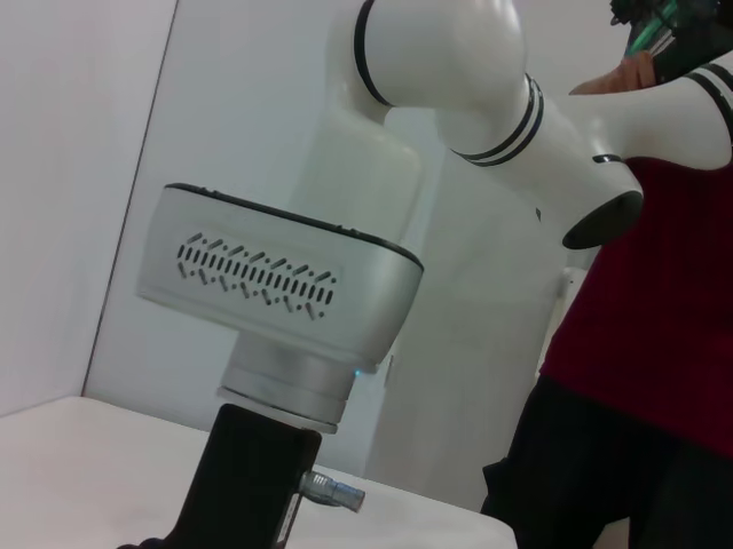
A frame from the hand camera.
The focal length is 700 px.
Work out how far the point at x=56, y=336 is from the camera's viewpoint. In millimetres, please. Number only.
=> 860
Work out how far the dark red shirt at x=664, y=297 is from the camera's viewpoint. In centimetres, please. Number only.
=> 91.5
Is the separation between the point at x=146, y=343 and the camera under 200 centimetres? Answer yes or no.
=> yes
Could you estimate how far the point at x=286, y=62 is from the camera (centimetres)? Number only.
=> 92.8
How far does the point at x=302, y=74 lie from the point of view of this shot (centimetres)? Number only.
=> 92.8
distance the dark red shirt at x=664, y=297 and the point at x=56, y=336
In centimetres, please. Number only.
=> 77.0
